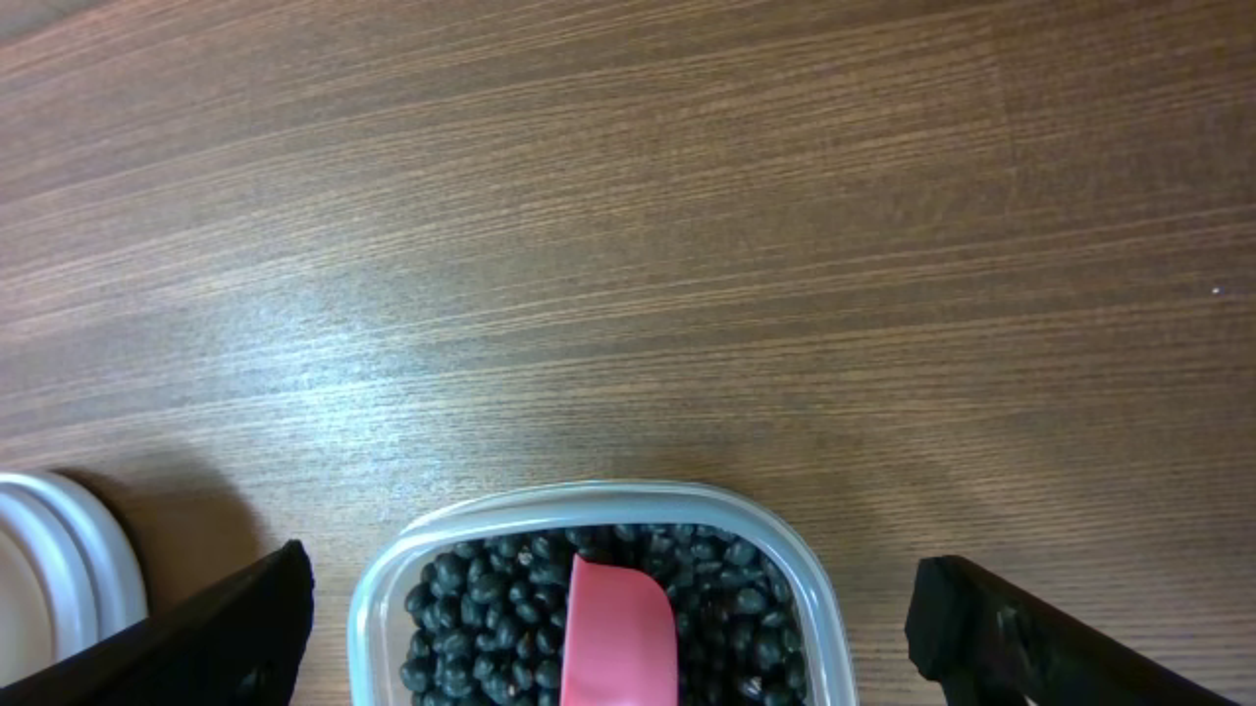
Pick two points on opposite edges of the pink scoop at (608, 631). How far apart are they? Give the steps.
Real size ≈ 3.3 cm
Opposite edges: (566, 631), (674, 631)
Apparent size = 674 − 566 = 108 px
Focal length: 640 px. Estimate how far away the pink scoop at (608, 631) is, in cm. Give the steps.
Distance from the camera = focal length × real size / apparent size = 640 × 3.3 / 108 = 19.6 cm
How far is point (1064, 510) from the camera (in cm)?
22.5
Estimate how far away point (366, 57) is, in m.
0.308
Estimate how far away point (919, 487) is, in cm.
23.8
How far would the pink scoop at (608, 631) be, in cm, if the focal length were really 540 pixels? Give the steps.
Distance from the camera = focal length × real size / apparent size = 540 × 3.3 / 108 = 16.5 cm
